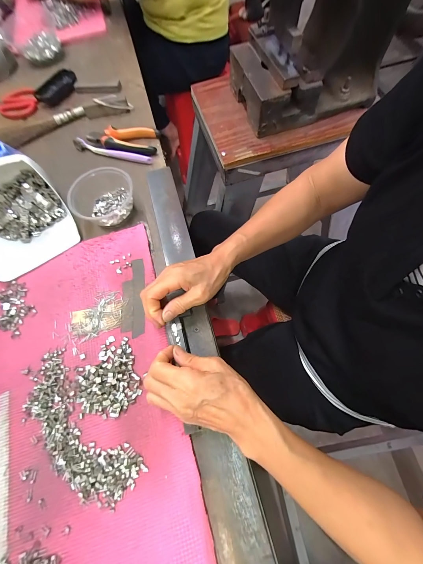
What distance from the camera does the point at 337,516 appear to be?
0.208 m

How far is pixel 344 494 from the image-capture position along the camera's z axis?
0.689 feet

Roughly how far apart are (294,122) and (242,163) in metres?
0.142

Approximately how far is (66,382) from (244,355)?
14.08 inches

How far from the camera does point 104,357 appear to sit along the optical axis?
318 millimetres

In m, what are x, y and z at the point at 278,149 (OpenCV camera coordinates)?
(0.146, -0.290, 0.508)

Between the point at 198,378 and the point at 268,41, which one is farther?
the point at 268,41

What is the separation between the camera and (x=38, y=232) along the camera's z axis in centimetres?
40.8

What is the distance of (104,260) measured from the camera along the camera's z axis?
0.379 metres

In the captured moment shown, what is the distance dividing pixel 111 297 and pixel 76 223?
0.512ft

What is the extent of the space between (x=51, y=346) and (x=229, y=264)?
28.1 cm

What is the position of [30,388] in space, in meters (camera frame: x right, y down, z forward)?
(-0.246, 0.144, 0.314)

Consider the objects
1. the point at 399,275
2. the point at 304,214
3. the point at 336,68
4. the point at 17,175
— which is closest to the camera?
the point at 399,275

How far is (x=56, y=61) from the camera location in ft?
2.064

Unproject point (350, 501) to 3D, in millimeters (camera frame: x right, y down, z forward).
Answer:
(125, 198, 208)

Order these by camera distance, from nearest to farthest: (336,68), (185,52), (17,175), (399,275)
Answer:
(399,275), (17,175), (336,68), (185,52)

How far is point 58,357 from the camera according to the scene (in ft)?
1.071

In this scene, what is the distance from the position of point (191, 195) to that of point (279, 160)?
49.9 centimetres

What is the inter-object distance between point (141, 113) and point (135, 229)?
1.138ft

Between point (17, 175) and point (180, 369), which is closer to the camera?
point (180, 369)

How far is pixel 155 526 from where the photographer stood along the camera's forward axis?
253mm

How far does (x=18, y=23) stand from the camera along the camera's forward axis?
0.635 metres

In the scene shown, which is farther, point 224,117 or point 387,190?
point 224,117
